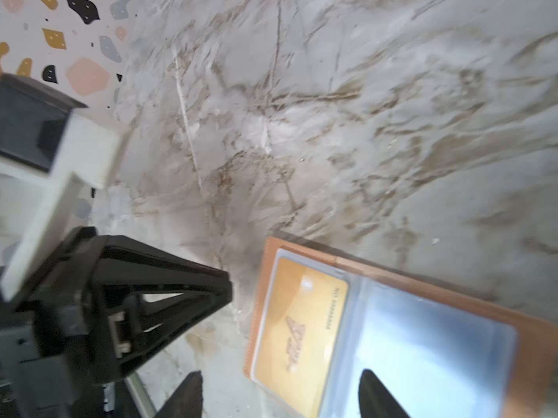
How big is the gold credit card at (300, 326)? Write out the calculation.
Actual size ≈ 8.7 cm
Edge pixels: (283, 399), (314, 269)
Size in pixels = √((314 − 283)² + (399 − 269)²) = 134 px
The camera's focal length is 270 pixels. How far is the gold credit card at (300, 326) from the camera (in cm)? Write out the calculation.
Distance = focal length × actual size / size in pixels = 270 × 8.7 / 134 = 17.5 cm
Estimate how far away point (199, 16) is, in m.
0.304
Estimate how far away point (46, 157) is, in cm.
11.0
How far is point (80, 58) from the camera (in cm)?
44.2
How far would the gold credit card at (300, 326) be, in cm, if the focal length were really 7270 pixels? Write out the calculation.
Distance = focal length × actual size / size in pixels = 7270 × 8.7 / 134 = 472.0 cm
